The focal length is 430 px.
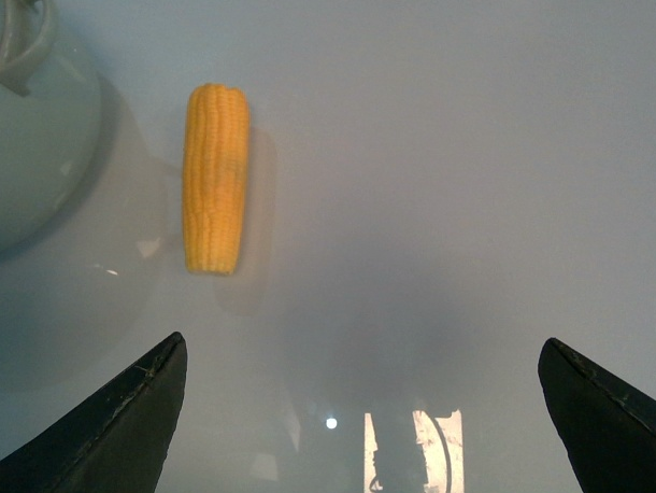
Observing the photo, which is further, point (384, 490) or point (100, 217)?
point (100, 217)

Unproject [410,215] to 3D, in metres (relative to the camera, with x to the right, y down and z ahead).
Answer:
(0.067, -0.025, 0.350)

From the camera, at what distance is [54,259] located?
1.233 ft

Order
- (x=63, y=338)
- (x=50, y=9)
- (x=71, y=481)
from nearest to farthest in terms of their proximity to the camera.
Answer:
(x=71, y=481)
(x=50, y=9)
(x=63, y=338)

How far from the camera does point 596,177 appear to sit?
342 millimetres

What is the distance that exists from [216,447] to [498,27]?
43.0 centimetres

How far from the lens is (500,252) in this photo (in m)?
0.33

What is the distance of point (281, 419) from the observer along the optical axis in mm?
322

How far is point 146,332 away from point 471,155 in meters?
0.31

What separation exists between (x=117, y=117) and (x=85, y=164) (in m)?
0.07

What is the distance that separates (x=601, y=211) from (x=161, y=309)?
362mm

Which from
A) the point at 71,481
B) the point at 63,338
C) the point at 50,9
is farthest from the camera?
the point at 63,338

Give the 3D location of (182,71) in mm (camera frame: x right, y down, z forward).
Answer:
(-140, -168, 411)

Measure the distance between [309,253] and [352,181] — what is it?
71 mm

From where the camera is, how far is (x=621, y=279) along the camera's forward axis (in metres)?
0.32

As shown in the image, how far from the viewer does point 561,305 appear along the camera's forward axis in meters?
0.32

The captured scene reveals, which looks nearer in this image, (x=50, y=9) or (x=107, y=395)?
(x=107, y=395)

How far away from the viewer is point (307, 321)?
13.32 inches

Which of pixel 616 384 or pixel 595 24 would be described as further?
pixel 595 24

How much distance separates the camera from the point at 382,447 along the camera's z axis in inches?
12.16

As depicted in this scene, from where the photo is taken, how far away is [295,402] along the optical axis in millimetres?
324

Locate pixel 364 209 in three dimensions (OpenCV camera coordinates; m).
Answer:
(0.030, -0.031, 0.355)

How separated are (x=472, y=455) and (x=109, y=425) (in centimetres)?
29.5
